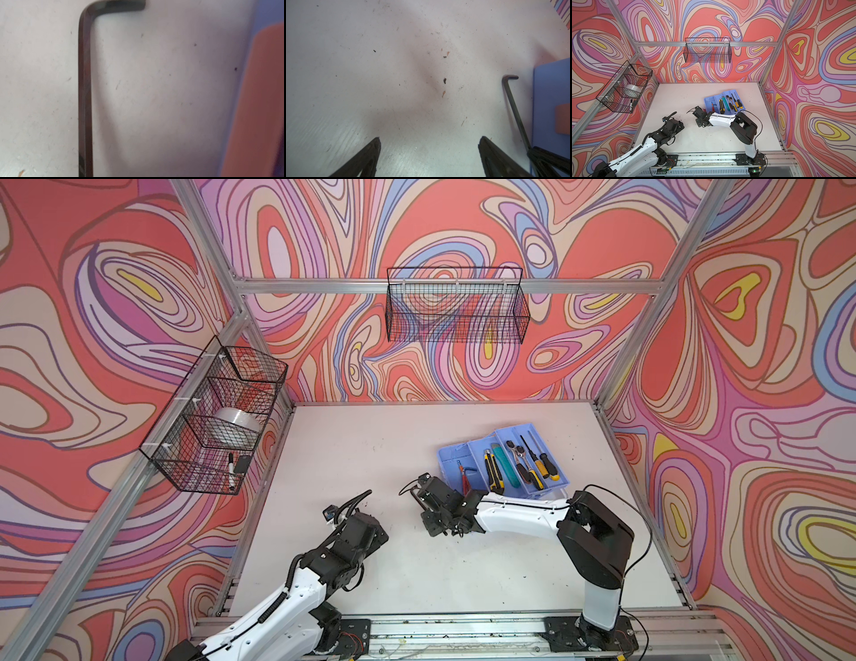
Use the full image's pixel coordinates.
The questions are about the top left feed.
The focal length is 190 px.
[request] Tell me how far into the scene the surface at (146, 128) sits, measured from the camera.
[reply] 5 inches.
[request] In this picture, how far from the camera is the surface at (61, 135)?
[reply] 5 inches.
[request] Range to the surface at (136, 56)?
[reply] 5 inches.
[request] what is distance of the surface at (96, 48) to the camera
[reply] 5 inches.
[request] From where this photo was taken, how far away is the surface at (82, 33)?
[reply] 5 inches.
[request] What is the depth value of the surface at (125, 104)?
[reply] 5 inches.
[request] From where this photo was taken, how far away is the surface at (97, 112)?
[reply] 5 inches.
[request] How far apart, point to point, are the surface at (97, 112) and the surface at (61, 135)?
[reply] 1 inch.
